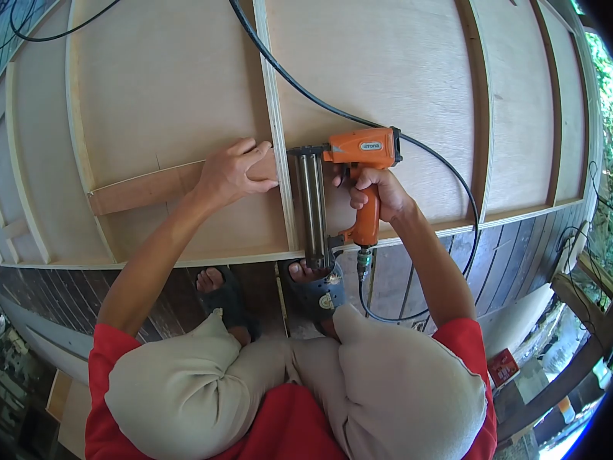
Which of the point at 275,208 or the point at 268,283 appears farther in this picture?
the point at 268,283

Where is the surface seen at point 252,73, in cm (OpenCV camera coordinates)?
(-8.4, -25.4, 31.5)

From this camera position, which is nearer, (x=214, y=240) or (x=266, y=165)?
(x=266, y=165)

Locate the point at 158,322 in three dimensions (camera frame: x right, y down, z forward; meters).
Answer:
(-0.441, 0.289, 0.570)

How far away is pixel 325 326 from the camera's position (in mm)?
471

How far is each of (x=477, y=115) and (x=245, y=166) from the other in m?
0.475

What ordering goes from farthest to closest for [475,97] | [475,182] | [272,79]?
[475,182]
[475,97]
[272,79]

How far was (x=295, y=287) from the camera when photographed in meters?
0.477

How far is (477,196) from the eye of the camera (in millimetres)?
434

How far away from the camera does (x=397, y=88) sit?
33.8 cm

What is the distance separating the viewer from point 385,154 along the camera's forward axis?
1.068 feet

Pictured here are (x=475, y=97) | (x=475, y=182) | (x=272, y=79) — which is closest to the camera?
(x=272, y=79)

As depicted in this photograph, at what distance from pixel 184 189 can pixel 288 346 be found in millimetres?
340

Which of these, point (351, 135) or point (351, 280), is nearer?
point (351, 135)

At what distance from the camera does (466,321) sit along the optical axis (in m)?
0.266

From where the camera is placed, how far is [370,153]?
32.9cm

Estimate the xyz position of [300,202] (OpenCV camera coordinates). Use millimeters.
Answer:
(-10, -44, 382)

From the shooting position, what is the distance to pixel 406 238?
36.2cm

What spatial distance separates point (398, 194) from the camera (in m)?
0.343

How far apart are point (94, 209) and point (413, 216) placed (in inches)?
24.64

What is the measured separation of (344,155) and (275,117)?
11.9cm

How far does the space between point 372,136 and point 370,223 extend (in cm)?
14.2

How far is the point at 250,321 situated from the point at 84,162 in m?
0.539
